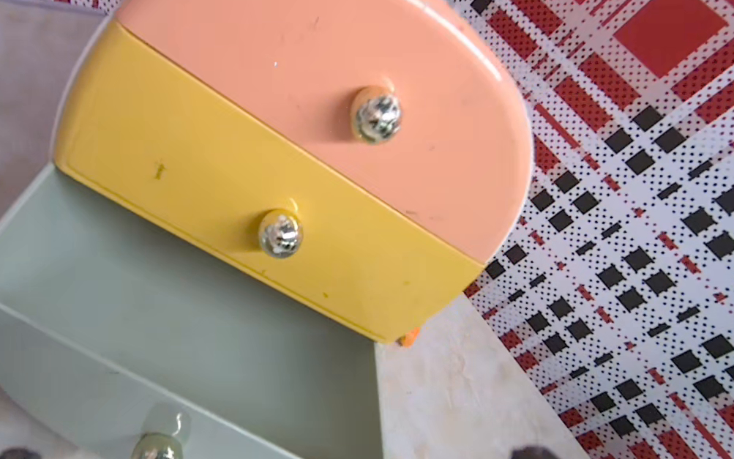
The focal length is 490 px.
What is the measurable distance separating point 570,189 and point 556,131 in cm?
6.7

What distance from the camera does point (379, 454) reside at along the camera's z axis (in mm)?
271

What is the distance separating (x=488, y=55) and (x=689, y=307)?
1.733ft

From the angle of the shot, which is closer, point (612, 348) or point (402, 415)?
point (402, 415)

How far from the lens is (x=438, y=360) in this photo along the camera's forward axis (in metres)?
0.538

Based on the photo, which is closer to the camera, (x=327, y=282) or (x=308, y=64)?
(x=308, y=64)

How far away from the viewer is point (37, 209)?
207mm

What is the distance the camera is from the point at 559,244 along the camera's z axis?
0.674 m

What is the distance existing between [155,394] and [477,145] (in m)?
0.172

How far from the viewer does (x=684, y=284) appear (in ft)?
2.053

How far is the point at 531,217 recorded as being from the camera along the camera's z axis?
0.681 m

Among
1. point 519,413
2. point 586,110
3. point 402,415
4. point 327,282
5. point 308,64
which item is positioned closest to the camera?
point 308,64

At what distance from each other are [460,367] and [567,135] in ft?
0.958

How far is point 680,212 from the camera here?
2.013ft

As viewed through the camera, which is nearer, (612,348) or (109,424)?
(109,424)

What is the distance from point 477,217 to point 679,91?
17.53 inches

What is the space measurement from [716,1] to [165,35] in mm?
585

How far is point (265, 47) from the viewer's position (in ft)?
0.630

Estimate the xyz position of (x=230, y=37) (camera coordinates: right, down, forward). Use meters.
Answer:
(-0.055, -0.072, 0.188)

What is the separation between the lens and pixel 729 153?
58.4 centimetres

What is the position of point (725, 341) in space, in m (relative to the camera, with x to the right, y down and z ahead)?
(0.368, 0.108, 0.620)

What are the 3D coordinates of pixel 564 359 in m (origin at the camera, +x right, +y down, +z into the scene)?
(0.238, 0.150, 0.697)

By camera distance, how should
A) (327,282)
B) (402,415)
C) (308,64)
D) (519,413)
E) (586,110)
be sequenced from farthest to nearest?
(586,110), (519,413), (402,415), (327,282), (308,64)
